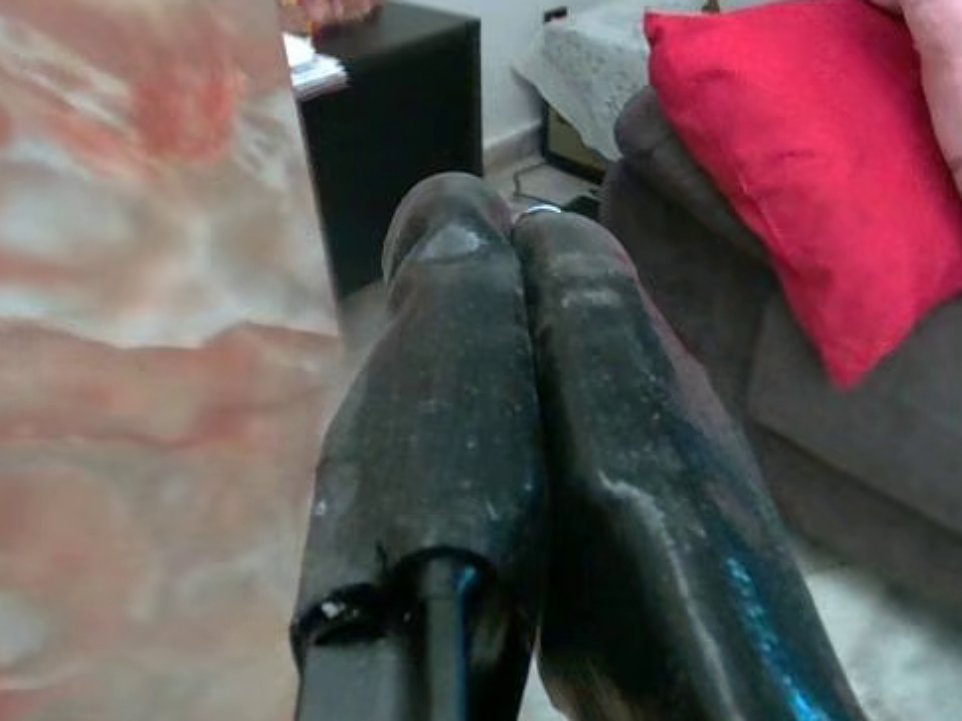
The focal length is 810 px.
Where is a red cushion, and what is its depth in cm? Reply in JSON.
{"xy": [811, 161], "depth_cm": 69.9}
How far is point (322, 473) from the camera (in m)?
0.062
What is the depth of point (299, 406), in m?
0.311
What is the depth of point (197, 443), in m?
0.281
